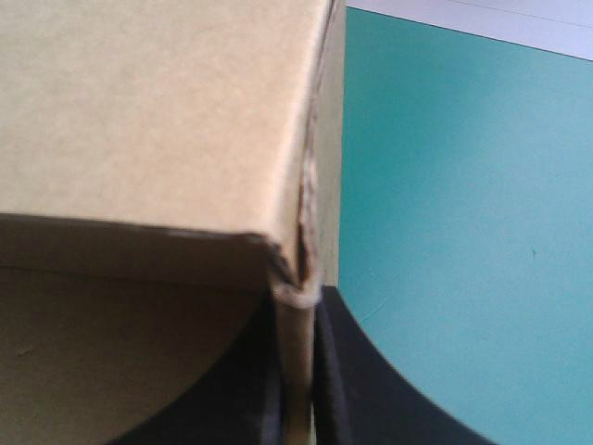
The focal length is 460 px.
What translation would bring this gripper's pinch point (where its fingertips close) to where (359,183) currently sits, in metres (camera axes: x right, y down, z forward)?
(0.044, -0.045, 0.197)

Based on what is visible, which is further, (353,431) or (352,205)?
(352,205)

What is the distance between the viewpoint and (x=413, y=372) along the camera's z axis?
0.768 feet

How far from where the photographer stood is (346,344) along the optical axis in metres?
0.090

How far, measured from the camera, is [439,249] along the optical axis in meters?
0.279

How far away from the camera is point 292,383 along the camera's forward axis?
96 mm

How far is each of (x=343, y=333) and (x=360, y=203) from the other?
0.217 metres

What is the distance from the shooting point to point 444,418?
67 mm

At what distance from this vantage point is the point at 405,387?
7.6 cm

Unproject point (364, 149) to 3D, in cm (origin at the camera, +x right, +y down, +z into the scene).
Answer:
(5.1, -3.8, 33.9)

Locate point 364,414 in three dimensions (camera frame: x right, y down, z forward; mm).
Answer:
(10, 31, 67)

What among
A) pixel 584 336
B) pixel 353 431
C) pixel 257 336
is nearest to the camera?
pixel 353 431

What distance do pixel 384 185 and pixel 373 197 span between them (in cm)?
1.4

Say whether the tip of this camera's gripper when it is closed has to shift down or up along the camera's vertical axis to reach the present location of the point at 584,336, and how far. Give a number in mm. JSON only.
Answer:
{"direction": "down", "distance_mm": 38}

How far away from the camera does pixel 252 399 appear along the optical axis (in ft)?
0.233

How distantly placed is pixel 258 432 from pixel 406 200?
0.847 feet

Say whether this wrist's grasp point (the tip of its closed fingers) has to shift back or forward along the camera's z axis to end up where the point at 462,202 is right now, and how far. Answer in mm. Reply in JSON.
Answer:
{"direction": "forward", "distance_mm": 177}

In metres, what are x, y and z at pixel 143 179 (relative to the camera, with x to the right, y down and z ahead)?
(-0.027, -0.004, 0.082)

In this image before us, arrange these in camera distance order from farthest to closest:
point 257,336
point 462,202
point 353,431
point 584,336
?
point 462,202
point 584,336
point 257,336
point 353,431

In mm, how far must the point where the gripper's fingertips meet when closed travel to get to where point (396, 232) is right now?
179

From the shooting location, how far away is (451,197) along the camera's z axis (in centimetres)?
30.3

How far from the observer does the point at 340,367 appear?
8.1 cm

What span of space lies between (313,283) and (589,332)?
21.9 cm

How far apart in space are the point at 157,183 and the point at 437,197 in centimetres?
25.2

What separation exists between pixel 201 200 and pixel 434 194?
251mm

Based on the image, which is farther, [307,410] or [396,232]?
[396,232]
